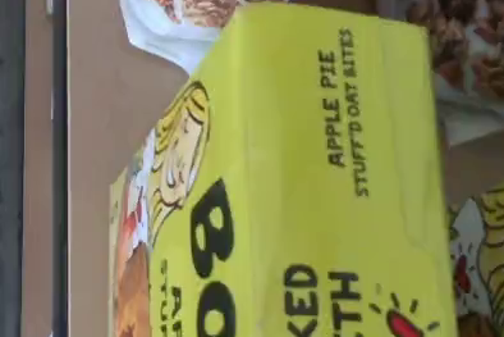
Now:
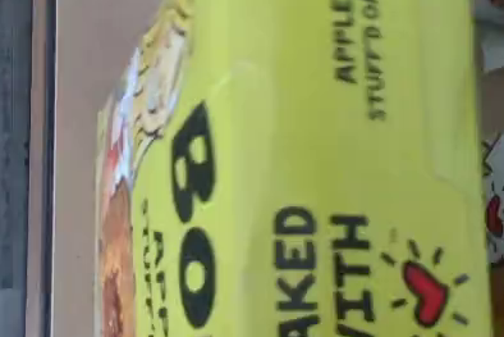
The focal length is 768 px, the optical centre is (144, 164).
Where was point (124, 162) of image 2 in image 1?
[143, 228]
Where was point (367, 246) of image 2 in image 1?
[358, 297]
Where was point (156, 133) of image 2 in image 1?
[176, 204]
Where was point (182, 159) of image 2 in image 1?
[201, 225]
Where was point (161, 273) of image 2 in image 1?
[178, 323]
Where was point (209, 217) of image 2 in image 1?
[227, 272]
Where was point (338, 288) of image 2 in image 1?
[336, 331]
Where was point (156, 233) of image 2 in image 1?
[175, 289]
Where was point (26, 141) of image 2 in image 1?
[18, 212]
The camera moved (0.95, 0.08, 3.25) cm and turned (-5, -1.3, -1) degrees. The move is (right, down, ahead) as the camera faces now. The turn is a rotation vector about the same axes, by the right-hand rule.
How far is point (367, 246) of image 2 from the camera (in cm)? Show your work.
In image 1: (358, 297)
Lens distortion: small
Corrected for the turn = (358, 297) rotated by (5, 1.3, 1) degrees = (373, 233)
Parallax in y = 233 - 246 = -13 px
Pixels from centre = 233 - 164 = 69 px
Depth = (focal length * move down - pixels from centre * move ahead) / parallax = (768 * 0.08 - 69 * 3.25) / (-13) = (61.44 - 224.25) / (-13) = -162.81 / (-13) = 12.5 cm
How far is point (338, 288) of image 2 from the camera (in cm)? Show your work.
In image 1: (336, 331)
Lens distortion: small
Corrected for the turn = (336, 331) rotated by (5, 1.3, 1) degrees = (349, 266)
Parallax in y = 266 - 288 = -22 px
Pixels from centre = 266 - 164 = 102 px
Depth = (focal length * move down - pixels from centre * move ahead) / parallax = (768 * 0.08 - 102 * 3.25) / (-22) = (61.44 - 331.5) / (-22) = -270.06 / (-22) = 12.3 cm
